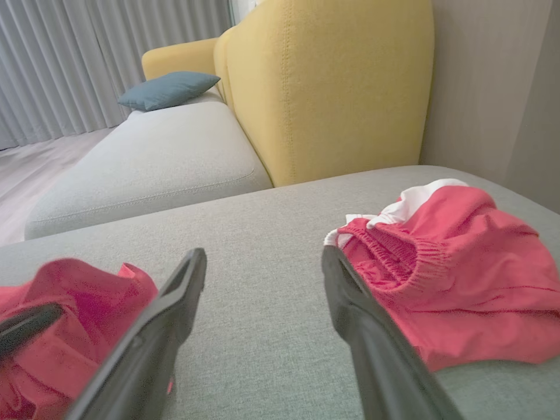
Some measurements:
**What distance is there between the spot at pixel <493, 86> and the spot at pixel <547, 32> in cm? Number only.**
9

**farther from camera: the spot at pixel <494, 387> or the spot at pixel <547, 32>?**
spot at pixel <547, 32>

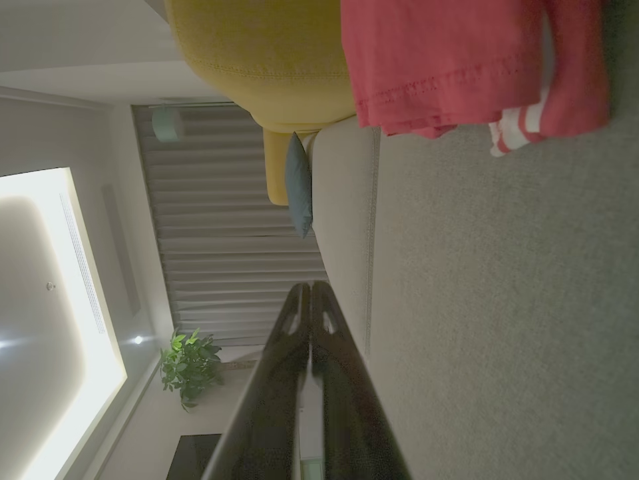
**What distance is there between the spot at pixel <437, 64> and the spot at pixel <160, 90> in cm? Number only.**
302

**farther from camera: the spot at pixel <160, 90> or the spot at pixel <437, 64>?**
spot at pixel <160, 90>

